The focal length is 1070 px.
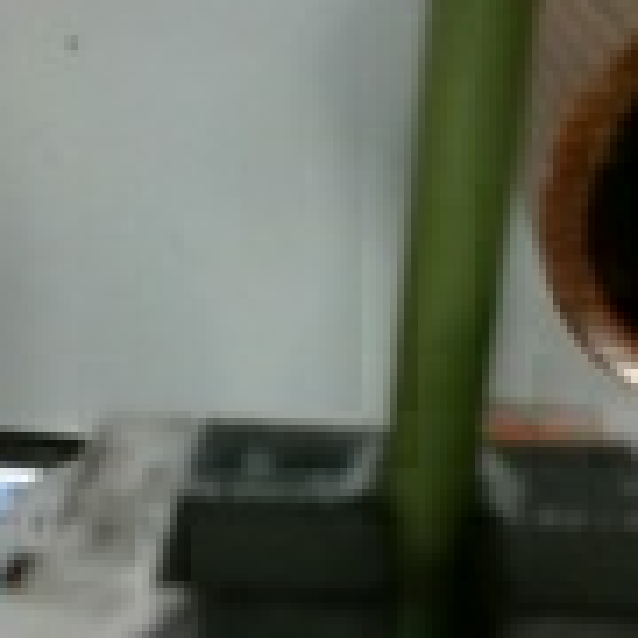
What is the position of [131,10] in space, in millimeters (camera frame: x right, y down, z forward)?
(-55, -91, 328)

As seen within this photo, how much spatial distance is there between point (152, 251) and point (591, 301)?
0.646 ft

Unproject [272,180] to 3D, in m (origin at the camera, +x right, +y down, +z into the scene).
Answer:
(-0.015, -0.045, 0.351)

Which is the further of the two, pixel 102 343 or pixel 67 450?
pixel 67 450

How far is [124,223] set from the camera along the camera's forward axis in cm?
36.0

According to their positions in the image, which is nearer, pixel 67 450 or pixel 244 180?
pixel 244 180

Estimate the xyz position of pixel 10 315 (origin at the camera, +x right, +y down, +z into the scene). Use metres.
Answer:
(-0.106, -0.001, 0.378)

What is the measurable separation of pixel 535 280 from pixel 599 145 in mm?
181

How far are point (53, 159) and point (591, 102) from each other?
0.698 ft

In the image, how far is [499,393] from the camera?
15.17 inches

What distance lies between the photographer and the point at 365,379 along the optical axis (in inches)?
15.16

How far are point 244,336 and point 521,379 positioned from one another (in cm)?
10.0

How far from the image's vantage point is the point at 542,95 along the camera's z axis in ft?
0.672

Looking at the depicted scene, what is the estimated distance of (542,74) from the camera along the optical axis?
0.692 ft

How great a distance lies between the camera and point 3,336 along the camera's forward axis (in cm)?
38.2

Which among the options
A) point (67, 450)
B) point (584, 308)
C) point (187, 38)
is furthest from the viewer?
point (67, 450)

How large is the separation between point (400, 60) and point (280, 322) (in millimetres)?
99

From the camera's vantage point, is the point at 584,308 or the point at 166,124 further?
the point at 166,124

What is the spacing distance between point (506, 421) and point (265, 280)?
0.102 m

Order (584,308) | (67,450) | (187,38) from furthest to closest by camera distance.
1. (67,450)
2. (187,38)
3. (584,308)

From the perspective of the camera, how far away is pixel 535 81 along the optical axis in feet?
0.704

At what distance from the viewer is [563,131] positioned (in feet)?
0.616

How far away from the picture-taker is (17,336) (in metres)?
0.382
